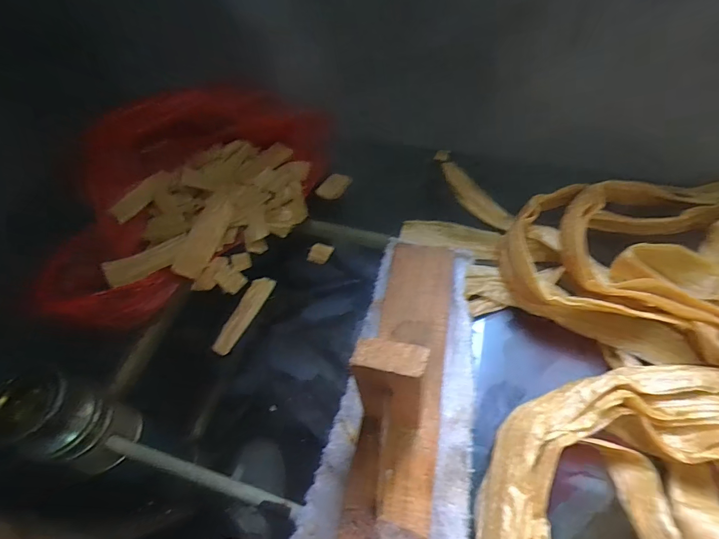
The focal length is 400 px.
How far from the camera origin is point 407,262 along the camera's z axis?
15.01 inches

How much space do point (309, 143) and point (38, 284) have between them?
32.8 centimetres

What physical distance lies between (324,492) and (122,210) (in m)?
0.384

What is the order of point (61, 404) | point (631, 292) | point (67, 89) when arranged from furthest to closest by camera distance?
point (67, 89)
point (61, 404)
point (631, 292)

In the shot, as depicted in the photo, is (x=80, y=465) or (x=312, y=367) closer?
(x=312, y=367)

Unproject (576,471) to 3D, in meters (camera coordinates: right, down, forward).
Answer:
(0.221, 0.205, 0.402)

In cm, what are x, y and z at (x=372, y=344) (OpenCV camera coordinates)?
(0.8, 4.5, 23.7)

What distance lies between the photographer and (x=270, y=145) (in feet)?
1.666

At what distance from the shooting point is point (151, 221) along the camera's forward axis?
453 mm

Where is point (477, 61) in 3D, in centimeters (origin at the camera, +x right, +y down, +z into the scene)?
(12.5, -22.2, 42.0)

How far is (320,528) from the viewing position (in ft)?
0.929

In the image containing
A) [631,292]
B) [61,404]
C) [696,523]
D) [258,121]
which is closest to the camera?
[696,523]

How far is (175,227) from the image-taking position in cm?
44.2

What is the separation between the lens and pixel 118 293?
0.385m

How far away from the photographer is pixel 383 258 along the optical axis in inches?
16.24

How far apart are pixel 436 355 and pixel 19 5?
52.9 centimetres

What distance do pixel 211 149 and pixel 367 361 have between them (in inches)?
14.43

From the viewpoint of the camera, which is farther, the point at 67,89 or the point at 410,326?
the point at 67,89

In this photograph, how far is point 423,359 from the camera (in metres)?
0.225

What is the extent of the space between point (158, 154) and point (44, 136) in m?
0.134

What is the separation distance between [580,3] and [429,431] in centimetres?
39.4

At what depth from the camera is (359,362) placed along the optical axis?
228 mm

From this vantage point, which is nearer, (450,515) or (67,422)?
(450,515)
